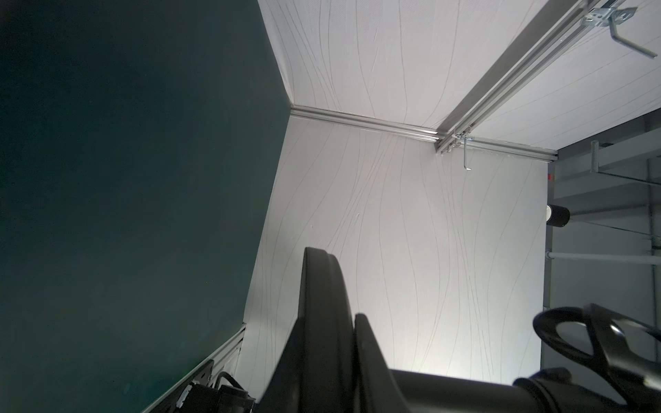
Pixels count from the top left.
**Question:** What depth would a depth sensor at the camera report for pixel 323,301 (mm)?
**Answer:** 82 millimeters

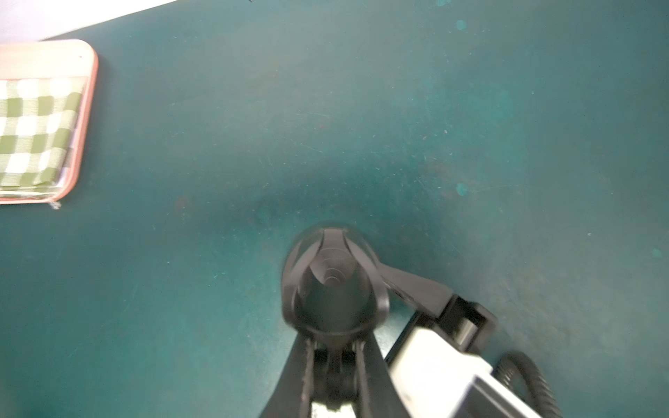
**Question:** What depth would a depth sensor at the camera report for pixel 74,289 (mm)?
**Answer:** 277 millimeters

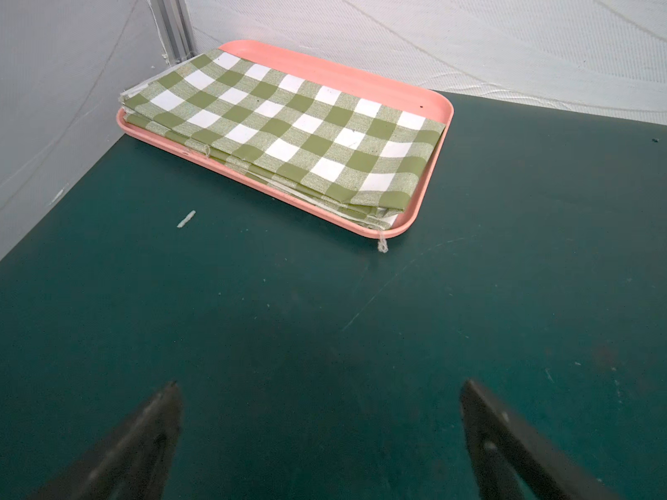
**Question:** What depth would a depth sensor at the camera report for pixel 538,345 (mm)?
**Answer:** 178 millimeters

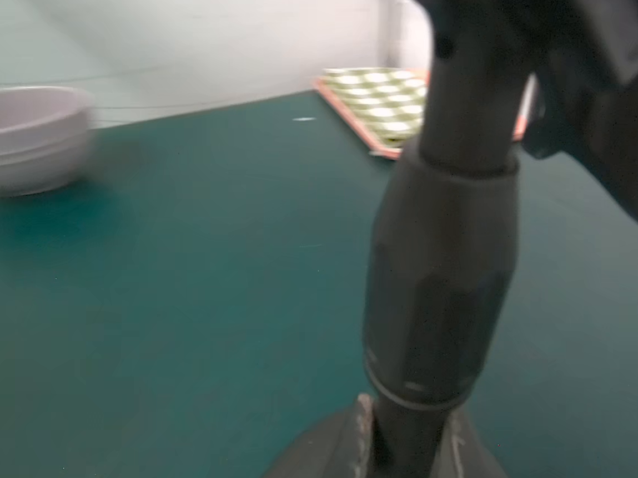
**Question:** What depth would a depth sensor at the camera report for pixel 115,66 (mm)?
**Answer:** 529 millimeters

